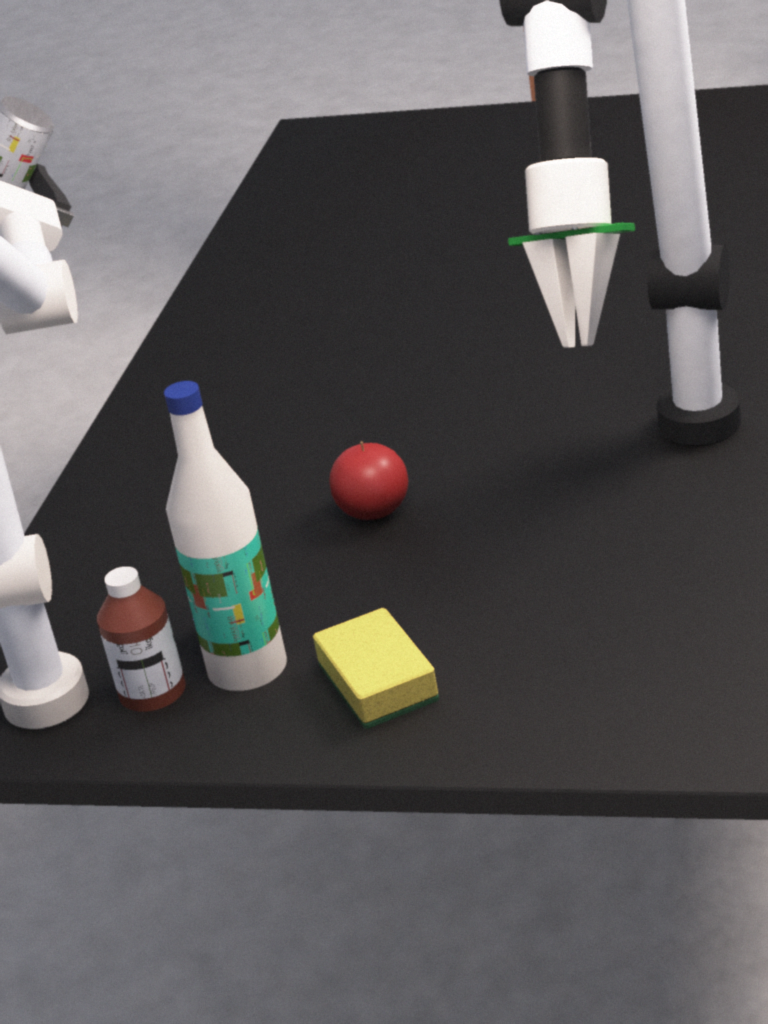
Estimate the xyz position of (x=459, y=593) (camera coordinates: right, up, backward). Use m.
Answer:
(0.073, -0.079, -1.841)

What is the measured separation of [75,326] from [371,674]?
255.1 centimetres

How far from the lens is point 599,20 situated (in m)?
1.484

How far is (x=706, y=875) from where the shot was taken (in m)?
2.437

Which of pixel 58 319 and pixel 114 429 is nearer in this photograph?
pixel 58 319

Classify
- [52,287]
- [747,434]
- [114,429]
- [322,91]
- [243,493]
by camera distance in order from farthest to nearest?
[322,91] → [114,429] → [747,434] → [52,287] → [243,493]

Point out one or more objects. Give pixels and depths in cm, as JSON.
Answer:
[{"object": "sponge", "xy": [376, 668], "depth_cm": 169.9}]

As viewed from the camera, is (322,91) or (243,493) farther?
(322,91)

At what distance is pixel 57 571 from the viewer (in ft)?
6.509

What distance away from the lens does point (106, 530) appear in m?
2.038

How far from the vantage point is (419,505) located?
6.514ft

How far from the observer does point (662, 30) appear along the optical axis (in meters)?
1.719

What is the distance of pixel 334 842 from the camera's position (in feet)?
8.515

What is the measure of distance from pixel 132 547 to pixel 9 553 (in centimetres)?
32.8

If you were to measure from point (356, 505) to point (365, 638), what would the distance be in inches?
9.24

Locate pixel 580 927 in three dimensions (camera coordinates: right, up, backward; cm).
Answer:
(24.8, -52.5, -239.4)

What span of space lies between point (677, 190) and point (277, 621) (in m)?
0.568

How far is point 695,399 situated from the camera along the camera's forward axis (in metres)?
1.986
